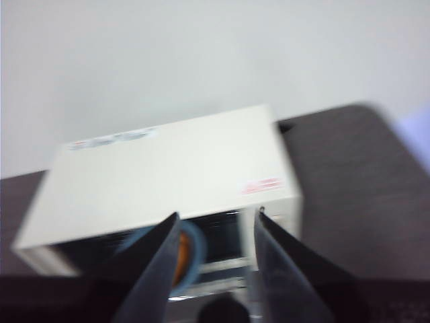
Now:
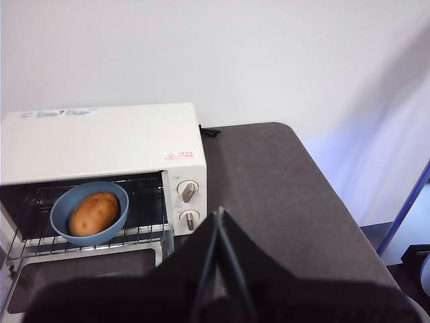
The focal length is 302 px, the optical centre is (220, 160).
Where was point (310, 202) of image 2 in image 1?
[419, 212]
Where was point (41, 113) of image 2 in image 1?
[95, 141]
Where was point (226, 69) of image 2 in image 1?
[292, 53]
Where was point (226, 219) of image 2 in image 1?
on the gripper
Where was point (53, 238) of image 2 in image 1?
hidden
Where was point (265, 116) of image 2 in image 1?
[341, 101]
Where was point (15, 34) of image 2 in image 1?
[55, 50]
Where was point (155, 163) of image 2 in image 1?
[232, 199]
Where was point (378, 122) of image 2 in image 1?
out of view
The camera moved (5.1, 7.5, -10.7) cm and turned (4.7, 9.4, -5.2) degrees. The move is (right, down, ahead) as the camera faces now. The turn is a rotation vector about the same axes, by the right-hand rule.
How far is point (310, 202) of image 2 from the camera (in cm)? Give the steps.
In image 1: (419, 212)
Lens distortion: small
With the camera's turn undone = (419, 212) rotated by (-4.7, -9.4, 5.2) degrees = (351, 247)
Shift in y = 247 - 202 = 45 px
Pixels from centre = 247 - 160 = 87 px
Depth = (focal length · move down - pixels from centre · move ahead) / shift = (302 · 7.5 - 87 · (-10.7)) / 45 = (2265 - (-930.9)) / 45 = 3195.9 / 45 = 71.0 cm
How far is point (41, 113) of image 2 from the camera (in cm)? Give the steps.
In image 1: (95, 141)
Lens distortion: small
With the camera's turn undone = (95, 141) rotated by (-4.7, -9.4, 5.2) degrees = (34, 151)
Shift in y = 151 - 113 = 38 px
Pixels from centre = 151 - 160 = -9 px
Depth = (focal length · move down - pixels from centre · move ahead) / shift = (302 · 7.5 - (-9) · (-10.7)) / 38 = (2265 - 96.3) / 38 = 2168.7 / 38 = 57.1 cm
